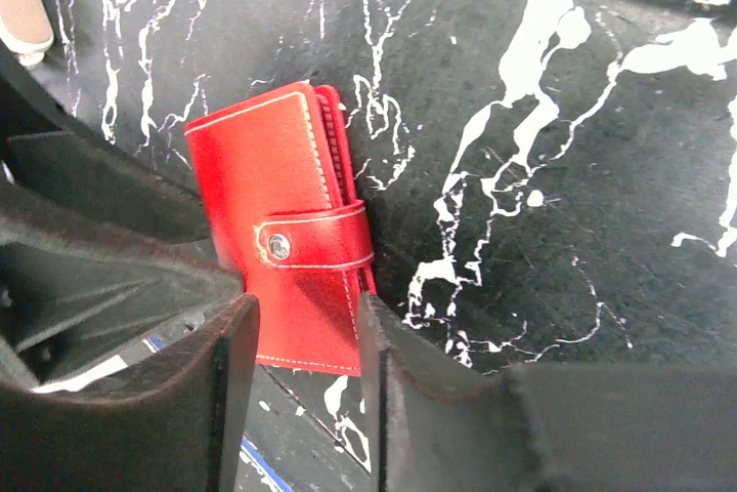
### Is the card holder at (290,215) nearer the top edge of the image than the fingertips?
Yes.

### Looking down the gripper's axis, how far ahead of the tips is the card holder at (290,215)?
1.1 in.

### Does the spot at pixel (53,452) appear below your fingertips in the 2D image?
Yes.

